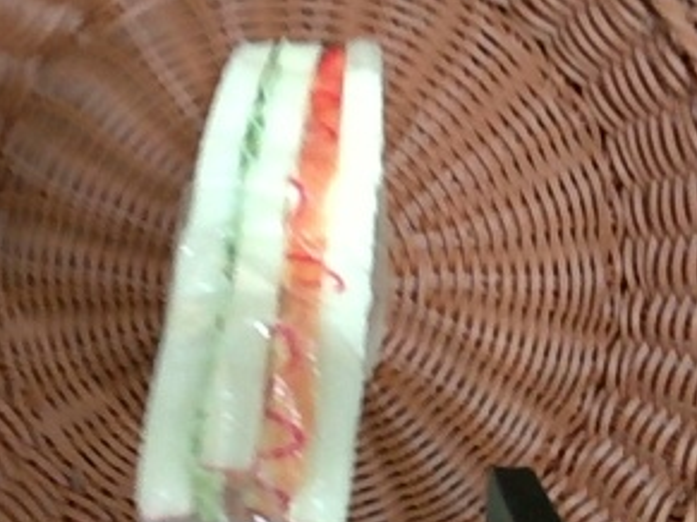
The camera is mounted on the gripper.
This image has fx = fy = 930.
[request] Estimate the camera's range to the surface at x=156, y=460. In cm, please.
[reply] 20.7cm.
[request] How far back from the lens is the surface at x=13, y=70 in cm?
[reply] 28.9cm.
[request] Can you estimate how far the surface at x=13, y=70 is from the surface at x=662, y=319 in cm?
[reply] 22.4cm.
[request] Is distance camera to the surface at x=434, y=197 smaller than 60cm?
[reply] Yes.
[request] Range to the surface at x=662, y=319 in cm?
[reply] 30.7cm.
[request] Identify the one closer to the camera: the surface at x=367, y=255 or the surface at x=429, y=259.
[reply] The surface at x=367, y=255.
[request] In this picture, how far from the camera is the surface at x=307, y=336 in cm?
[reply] 22.6cm.
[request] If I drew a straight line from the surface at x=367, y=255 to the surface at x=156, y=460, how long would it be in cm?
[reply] 7.5cm.
